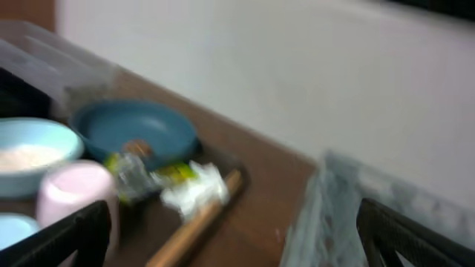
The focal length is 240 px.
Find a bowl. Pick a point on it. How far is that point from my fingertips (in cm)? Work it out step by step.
Where the fingertips would meet: pixel (234, 220), depth ≈ 9.5 cm
Bowl: pixel (111, 122), depth ≈ 45.6 cm
Ahead = object depth - fingertip depth = 45.6 - 9.5 = 36.1 cm
Right of the fingertips ≈ -23.5 cm
Down from the fingertips ≈ -5.3 cm
Straight-line distance = √(ahead² + right² + down²) = √(36.1² + (-23.5)² + (-5.3)²) = 43.4 cm
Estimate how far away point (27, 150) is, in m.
0.329
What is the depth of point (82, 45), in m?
0.854
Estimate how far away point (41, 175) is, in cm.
26.9
